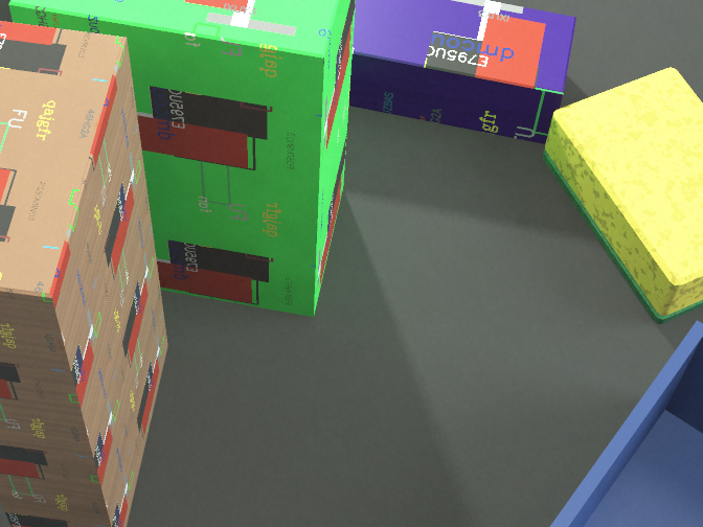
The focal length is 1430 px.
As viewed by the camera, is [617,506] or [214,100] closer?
[214,100]

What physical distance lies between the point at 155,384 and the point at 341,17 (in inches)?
6.61

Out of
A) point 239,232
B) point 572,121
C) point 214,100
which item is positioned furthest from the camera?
point 572,121

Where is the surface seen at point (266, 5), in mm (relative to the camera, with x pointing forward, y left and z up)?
(461, 28, 83)

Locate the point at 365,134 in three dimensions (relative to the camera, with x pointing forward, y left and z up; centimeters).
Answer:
(64.1, -0.6, 5.8)

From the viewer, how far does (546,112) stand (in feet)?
2.044

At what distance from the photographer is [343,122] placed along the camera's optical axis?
56.6 cm

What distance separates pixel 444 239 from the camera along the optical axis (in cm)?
61.2

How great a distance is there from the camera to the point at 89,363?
16.91 inches

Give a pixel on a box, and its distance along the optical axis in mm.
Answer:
(49, 277), 374 mm

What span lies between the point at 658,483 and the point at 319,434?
13.3 cm

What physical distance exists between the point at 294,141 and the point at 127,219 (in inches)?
2.66

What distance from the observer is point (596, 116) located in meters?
0.609

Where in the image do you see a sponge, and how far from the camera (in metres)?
(667, 195), 0.589 metres

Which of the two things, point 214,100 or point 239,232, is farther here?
point 239,232

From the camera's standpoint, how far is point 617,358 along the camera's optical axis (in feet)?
1.919

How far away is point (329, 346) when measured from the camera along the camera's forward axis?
1.909ft

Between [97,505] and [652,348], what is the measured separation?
0.238m

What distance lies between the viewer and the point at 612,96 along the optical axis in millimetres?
616
